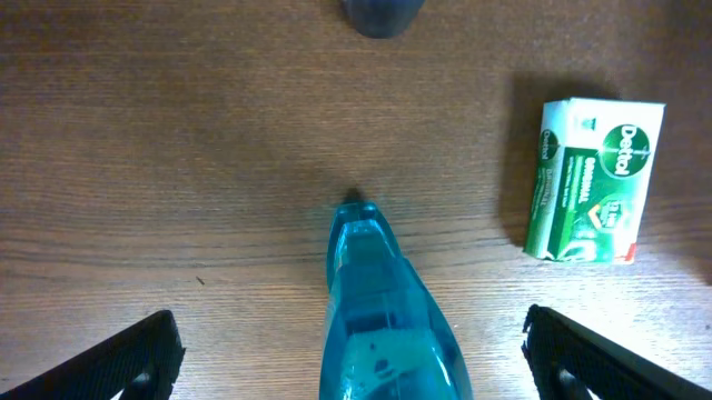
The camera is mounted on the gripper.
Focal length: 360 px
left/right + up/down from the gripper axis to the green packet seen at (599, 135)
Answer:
124 millimetres to the right and 22 millimetres up
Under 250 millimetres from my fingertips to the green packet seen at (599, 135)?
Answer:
yep
